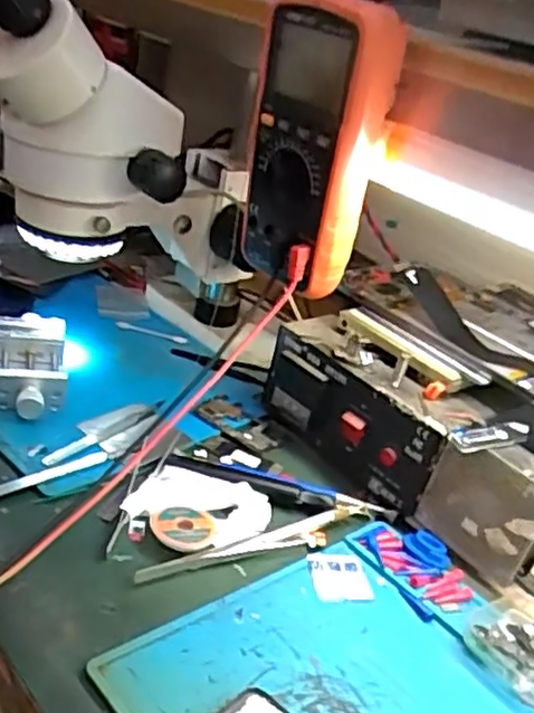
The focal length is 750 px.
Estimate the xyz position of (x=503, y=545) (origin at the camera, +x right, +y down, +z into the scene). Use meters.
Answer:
(0.163, 0.132, 0.528)

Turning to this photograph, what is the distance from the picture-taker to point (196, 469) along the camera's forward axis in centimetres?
53.7

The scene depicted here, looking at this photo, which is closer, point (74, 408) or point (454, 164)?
point (454, 164)

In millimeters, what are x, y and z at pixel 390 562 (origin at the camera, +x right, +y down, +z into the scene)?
(83, 139, 503)

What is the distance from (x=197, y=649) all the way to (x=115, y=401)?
0.258m

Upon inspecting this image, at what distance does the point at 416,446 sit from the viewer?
0.526 metres

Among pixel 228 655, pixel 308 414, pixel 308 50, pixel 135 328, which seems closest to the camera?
pixel 228 655

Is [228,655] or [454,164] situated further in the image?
[454,164]

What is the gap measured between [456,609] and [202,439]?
22.6 centimetres

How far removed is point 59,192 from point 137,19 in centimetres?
21.1

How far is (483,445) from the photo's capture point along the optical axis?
487 mm

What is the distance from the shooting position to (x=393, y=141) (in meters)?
0.506

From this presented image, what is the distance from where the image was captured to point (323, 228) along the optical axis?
50.6cm

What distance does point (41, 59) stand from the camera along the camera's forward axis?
0.476 meters

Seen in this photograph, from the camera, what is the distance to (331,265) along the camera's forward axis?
20.62 inches

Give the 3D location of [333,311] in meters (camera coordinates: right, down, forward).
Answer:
(0.053, -0.035, 0.623)

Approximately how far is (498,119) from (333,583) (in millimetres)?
295

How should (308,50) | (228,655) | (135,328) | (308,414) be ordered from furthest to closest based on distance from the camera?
(135,328)
(308,414)
(308,50)
(228,655)

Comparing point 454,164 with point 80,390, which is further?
point 80,390

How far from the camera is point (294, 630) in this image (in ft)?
1.425

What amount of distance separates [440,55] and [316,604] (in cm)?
34.1

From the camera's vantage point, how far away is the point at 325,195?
49.3 centimetres

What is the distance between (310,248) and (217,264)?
0.583 ft
